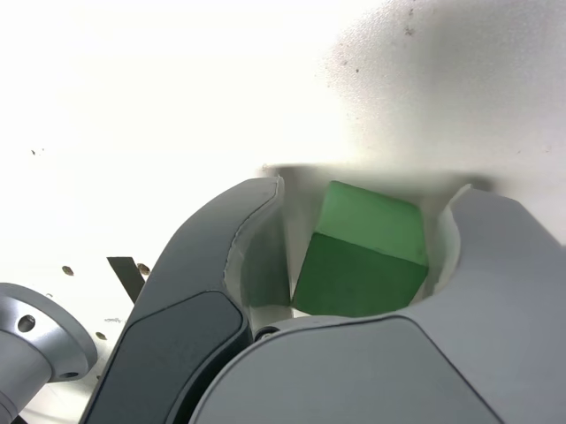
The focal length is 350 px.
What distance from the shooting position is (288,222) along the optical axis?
16.5 centimetres

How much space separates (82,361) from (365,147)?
0.28 m

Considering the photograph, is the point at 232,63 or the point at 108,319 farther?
the point at 108,319

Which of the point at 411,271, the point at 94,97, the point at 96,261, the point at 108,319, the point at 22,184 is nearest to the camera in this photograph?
the point at 411,271

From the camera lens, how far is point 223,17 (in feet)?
0.41

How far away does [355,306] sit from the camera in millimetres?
121

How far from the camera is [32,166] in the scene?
18.9 centimetres

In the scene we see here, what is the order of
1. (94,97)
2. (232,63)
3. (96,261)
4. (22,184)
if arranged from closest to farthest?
(232,63), (94,97), (22,184), (96,261)

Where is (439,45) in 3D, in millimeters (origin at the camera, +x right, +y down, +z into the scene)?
(52, -55, 112)

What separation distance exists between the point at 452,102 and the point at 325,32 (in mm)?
50

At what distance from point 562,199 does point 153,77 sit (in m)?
0.17

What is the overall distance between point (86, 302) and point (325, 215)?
0.689 feet

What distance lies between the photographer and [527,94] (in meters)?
0.11

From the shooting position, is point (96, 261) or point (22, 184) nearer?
point (22, 184)

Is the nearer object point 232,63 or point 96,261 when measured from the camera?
point 232,63

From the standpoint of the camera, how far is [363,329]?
0.196 feet

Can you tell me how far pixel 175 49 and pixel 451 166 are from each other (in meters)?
0.12

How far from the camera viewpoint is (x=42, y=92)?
161 mm

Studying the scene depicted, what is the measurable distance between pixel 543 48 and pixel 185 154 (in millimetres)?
138

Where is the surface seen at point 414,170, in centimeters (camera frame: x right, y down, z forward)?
(5.3, -1.6, 13.6)

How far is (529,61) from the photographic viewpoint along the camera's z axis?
108 millimetres

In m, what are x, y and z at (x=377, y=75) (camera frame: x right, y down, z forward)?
(0.034, -0.048, 0.121)

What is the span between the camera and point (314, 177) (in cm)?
14.8
